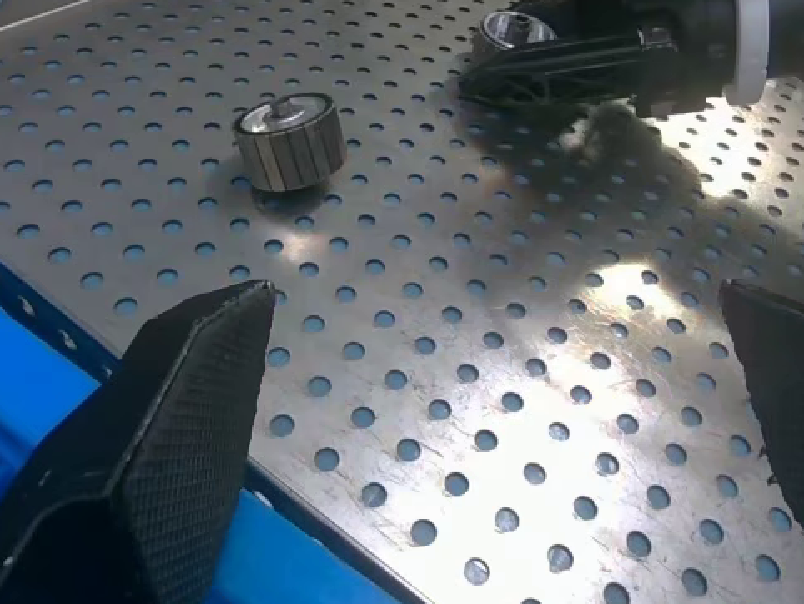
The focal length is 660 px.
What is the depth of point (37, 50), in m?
0.283
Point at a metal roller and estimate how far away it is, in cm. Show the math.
Location: (289, 139)
Edge pixels: (242, 155), (341, 130)
Span in pixels = √((341 − 242)² + (155 − 130)²) = 102 px
Actual span ≈ 3.5 cm
Depth = focal length × actual span ÷ span in pixels = 660 × 3.5 ÷ 102 = 22.6 cm
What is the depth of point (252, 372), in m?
0.093
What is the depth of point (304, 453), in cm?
17.5
